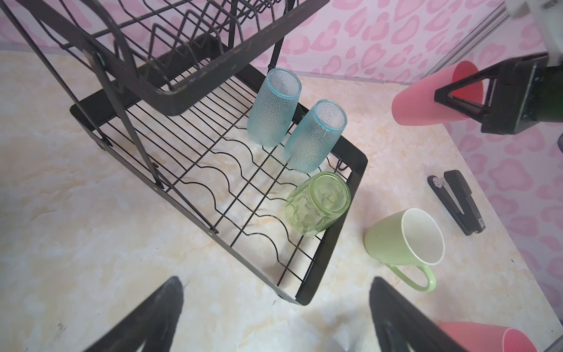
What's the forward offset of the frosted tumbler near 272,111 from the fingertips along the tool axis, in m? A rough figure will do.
0.26 m from the fingertips.
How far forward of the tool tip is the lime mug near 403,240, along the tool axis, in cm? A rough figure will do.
16 cm along the approach axis.
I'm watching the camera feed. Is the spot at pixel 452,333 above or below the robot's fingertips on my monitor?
The spot at pixel 452,333 appears below the robot's fingertips in the image.
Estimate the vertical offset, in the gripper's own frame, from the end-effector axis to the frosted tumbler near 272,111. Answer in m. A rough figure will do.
Move the gripper 0.03 m up.
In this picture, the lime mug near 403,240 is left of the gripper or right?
Looks like right.
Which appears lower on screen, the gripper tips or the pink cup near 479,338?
The pink cup near 479,338 is lower in the shot.
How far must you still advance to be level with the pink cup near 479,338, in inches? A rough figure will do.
About 4 in along the axis.
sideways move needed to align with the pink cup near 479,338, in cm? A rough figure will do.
It's 32 cm right.
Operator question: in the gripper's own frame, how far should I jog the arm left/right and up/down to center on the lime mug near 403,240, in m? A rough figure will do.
It's 0.20 m right and 0.13 m down in the gripper's frame.
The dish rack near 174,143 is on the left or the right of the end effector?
Looks like left.
